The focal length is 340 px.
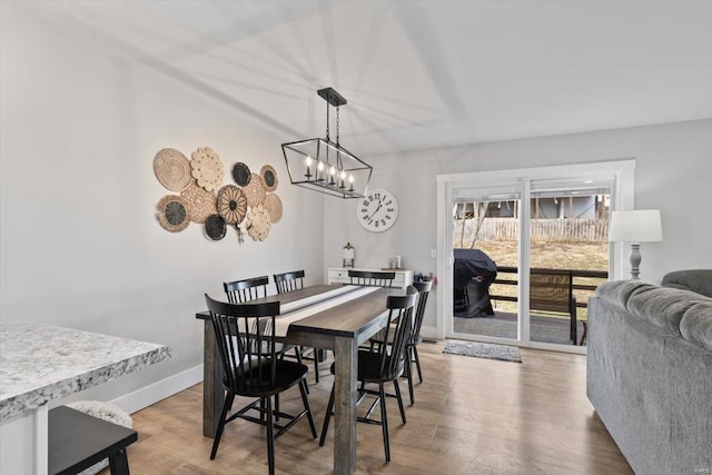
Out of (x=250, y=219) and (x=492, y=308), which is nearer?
(x=250, y=219)

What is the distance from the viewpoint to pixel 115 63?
236cm

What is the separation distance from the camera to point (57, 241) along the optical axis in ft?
6.77

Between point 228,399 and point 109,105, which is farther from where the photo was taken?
point 109,105

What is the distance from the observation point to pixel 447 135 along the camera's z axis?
390 centimetres

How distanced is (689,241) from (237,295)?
4.44 meters

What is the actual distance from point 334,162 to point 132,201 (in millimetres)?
2929

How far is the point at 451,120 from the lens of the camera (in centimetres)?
344

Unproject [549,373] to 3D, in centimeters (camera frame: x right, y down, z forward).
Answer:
(185, 130, 324)

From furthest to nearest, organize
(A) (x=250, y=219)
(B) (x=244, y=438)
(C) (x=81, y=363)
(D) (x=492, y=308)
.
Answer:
(D) (x=492, y=308)
(A) (x=250, y=219)
(B) (x=244, y=438)
(C) (x=81, y=363)

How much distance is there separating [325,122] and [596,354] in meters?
3.06

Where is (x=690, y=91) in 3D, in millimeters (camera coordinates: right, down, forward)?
(2726, -1188, 2756)

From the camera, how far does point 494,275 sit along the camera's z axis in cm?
424

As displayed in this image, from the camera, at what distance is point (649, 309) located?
161cm

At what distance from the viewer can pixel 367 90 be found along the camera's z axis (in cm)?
277

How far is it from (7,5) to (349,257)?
3.79 metres

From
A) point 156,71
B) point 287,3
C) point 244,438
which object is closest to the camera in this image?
point 287,3

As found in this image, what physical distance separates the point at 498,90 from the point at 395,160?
6.58 feet

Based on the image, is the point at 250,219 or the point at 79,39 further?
the point at 250,219

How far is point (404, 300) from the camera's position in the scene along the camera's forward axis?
1.98 m

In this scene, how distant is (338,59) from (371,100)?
2.30ft

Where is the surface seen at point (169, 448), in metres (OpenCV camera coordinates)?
(-1.12, 1.27, 2.03)

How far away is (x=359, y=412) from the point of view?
8.14 feet
